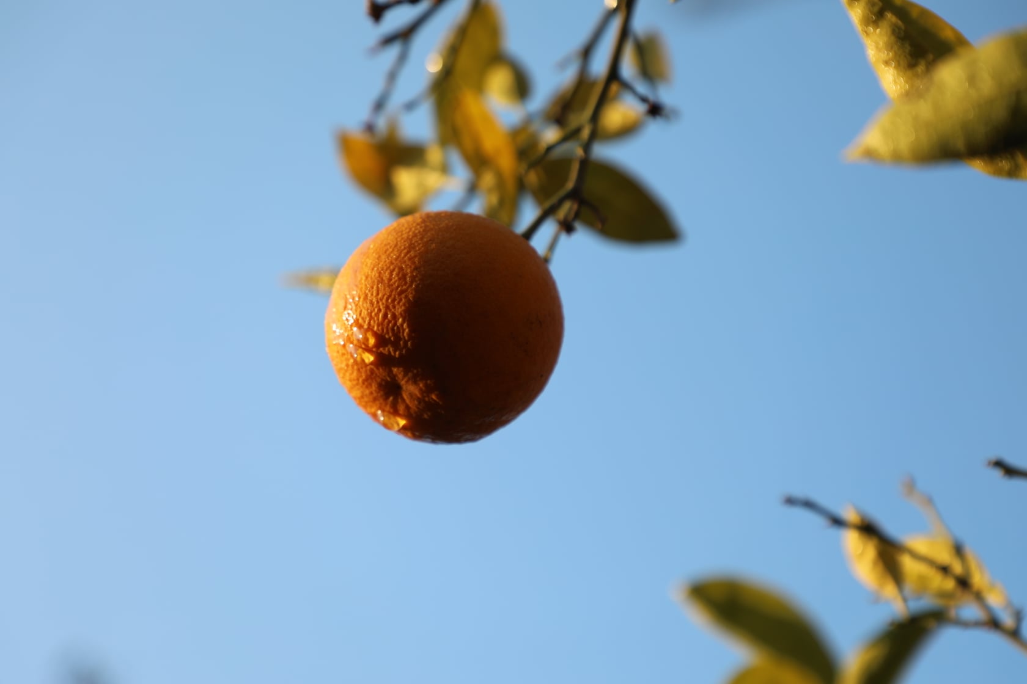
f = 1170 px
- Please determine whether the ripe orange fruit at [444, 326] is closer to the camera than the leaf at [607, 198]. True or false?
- True.
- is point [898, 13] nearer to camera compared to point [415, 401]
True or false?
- True.
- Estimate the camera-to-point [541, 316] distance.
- 348 mm.
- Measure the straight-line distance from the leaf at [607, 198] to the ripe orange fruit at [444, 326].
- 131 mm.
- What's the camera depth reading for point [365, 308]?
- 343 mm.
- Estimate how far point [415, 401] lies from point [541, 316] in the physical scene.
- 45 mm.
